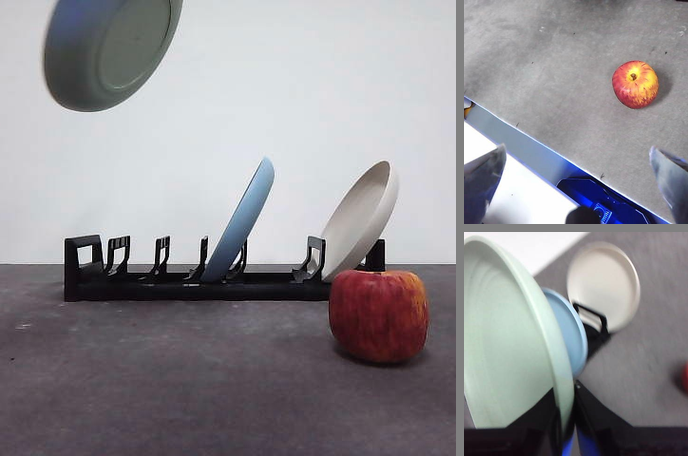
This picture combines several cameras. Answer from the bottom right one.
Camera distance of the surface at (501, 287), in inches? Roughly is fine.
About 6in.
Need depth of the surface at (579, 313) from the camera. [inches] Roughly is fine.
The camera is 21in from the surface at (579, 313).
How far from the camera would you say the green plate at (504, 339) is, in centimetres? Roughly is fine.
Maybe 18cm.
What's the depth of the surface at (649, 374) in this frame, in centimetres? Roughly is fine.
Maybe 45cm.
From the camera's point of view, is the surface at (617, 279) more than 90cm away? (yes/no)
No.
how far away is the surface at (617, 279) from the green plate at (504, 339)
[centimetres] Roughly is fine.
About 37cm, straight-line.
